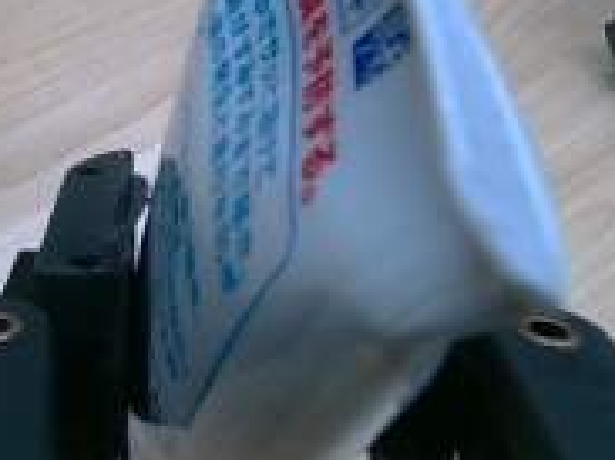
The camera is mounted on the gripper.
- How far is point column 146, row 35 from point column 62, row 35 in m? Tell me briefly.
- About 0.030 meters apart.
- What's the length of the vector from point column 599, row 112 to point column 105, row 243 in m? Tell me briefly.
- My estimate is 0.240 meters.
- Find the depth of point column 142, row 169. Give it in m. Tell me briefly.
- 0.216 meters from the camera.
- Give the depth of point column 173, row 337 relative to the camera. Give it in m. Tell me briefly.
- Its depth is about 0.078 meters.
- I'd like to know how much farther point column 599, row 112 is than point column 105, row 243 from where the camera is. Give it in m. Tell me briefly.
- Around 0.200 meters deeper.
